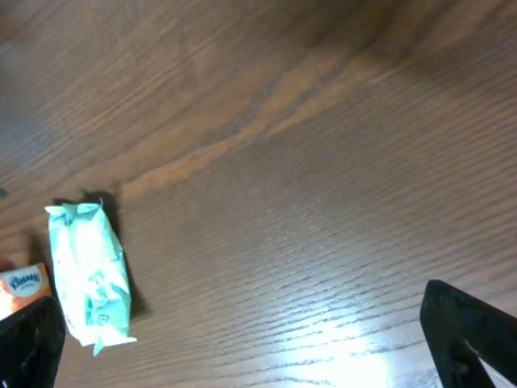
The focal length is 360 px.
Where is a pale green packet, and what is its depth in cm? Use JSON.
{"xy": [90, 278], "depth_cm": 29.6}
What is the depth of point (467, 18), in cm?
20.7
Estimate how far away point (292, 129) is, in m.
0.249
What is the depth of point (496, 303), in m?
0.209
